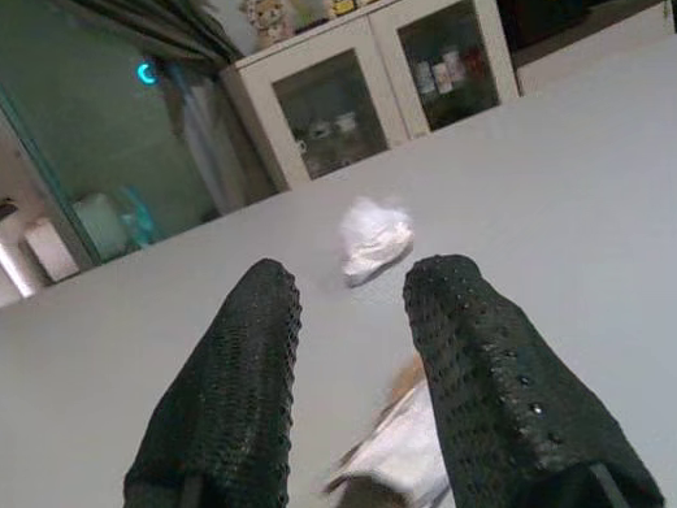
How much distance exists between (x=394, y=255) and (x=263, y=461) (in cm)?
29.7

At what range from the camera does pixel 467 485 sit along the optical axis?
0.072 meters

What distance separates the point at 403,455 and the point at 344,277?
190mm

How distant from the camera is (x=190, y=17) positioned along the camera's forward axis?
1.175 m

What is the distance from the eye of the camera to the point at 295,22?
1242 millimetres

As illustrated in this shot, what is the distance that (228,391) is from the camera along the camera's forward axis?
0.211 feet

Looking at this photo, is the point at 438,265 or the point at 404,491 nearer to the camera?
the point at 438,265

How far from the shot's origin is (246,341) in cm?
7.2

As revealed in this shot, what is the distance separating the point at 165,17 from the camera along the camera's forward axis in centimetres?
116.4

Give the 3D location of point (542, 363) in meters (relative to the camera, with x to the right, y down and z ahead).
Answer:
(0.026, 0.014, 0.068)

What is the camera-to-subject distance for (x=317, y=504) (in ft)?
0.633

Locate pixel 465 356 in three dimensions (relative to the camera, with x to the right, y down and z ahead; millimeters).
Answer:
(17, 14, 73)

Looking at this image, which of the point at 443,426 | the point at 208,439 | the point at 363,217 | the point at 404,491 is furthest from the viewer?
the point at 363,217

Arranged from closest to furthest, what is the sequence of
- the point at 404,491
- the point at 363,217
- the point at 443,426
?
1. the point at 443,426
2. the point at 404,491
3. the point at 363,217

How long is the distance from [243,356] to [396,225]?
0.976 ft

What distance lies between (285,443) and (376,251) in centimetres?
28.2

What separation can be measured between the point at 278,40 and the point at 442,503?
1194mm

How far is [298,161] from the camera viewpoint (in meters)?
1.144

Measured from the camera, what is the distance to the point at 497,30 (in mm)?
1189

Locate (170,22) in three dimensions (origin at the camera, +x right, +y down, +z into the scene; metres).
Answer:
(-0.383, -0.530, 1.172)

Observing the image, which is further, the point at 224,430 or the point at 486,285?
the point at 486,285

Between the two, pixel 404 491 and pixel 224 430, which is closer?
pixel 224 430
